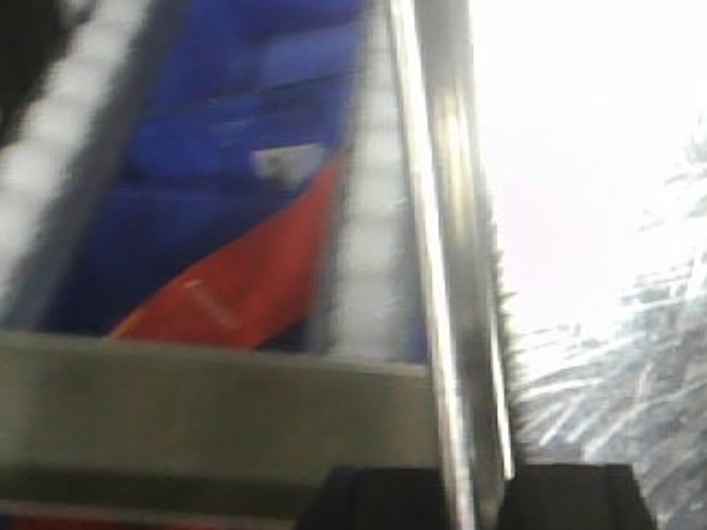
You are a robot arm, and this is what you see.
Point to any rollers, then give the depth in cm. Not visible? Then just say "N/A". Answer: (73, 118), 49.9 cm
